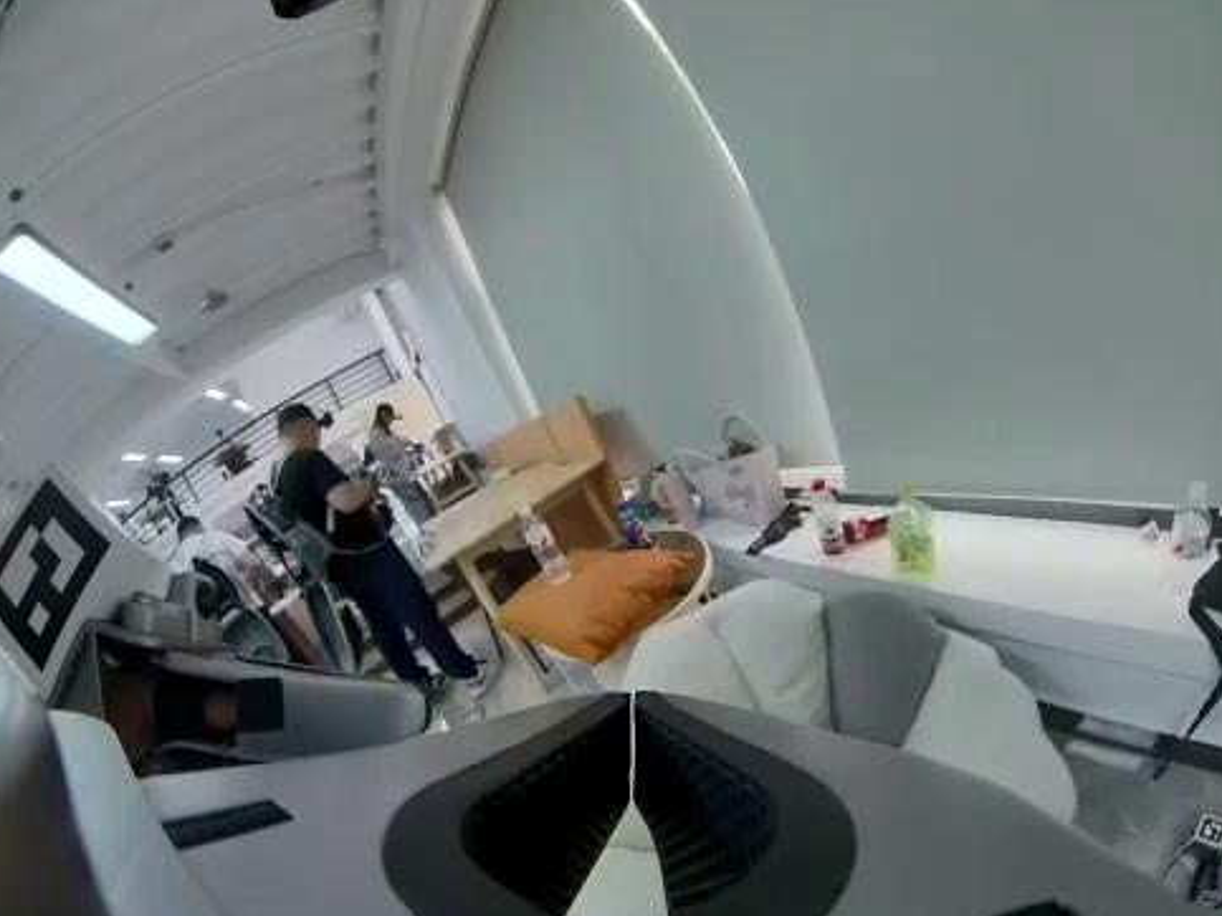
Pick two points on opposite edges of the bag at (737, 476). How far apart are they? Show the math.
True span ~ 28.5 cm
Edge pixels: (704, 500), (774, 450)
Apparent span = sqrt((774 - 704)**2 + (500 - 450)**2) = 86 px
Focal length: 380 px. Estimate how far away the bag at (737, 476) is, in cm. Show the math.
Depth = focal length * true span / apparent span = 380 * 28.5 / 86 = 125.9 cm
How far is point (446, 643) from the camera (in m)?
1.572
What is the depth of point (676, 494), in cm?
134.9
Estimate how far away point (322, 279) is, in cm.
212.8
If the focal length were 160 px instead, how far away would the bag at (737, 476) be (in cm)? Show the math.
Depth = focal length * true span / apparent span = 160 * 28.5 / 86 = 53.0 cm
